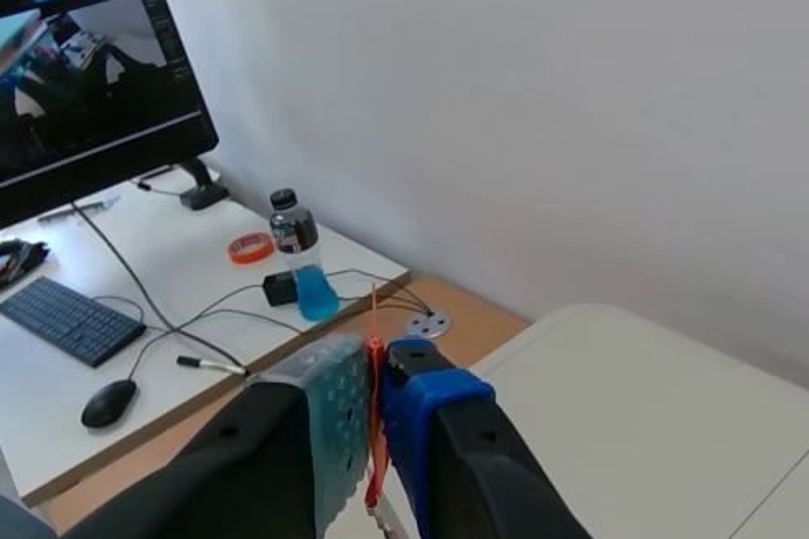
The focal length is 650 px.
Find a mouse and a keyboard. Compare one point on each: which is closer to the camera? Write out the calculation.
Mouse: pixel (109, 403), depth ≈ 97.2 cm
Keyboard: pixel (91, 332), depth ≈ 115.1 cm
Comparison: 97.2 < 115.1
Closer to the camera: mouse
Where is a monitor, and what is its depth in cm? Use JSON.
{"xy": [51, 89], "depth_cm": 114.5}
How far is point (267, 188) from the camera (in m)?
1.54
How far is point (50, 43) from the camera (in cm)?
111.8
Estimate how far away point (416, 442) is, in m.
0.11
